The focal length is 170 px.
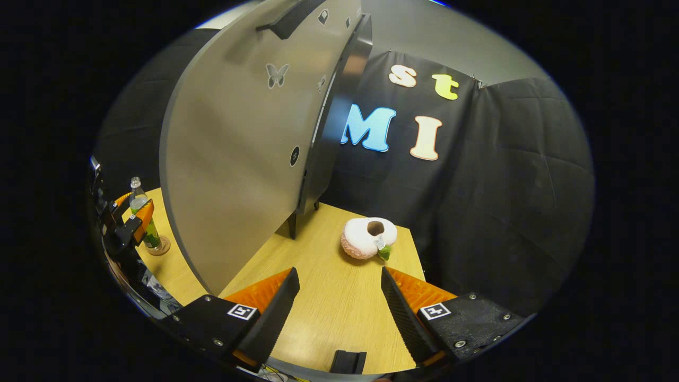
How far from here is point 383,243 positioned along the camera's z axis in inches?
18.52

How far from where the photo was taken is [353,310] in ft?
0.988

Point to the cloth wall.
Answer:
(504, 185)

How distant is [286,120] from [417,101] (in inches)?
36.43

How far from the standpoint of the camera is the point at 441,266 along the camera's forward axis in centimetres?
67.3

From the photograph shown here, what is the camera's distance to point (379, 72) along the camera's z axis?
0.776m

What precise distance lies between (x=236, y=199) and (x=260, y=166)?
5.8 cm

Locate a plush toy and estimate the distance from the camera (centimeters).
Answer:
[367, 237], 45.9 centimeters

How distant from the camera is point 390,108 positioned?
81.0 cm

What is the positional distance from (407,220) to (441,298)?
0.867 meters

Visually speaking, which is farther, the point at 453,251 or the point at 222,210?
the point at 453,251

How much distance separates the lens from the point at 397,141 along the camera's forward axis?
832mm

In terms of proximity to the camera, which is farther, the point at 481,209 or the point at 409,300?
the point at 481,209

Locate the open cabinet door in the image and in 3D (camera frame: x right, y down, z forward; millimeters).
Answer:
[233, 158], at (-106, -41, 141)

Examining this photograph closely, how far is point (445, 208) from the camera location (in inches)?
30.29

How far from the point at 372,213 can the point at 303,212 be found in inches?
21.03

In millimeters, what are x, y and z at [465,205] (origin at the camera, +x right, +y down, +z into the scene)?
(607, 58, 664)

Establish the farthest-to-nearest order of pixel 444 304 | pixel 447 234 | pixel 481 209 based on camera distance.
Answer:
pixel 447 234 → pixel 481 209 → pixel 444 304

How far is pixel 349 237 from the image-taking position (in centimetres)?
46.3

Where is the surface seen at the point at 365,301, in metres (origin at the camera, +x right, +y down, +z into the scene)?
(0.059, 0.291, 0.332)
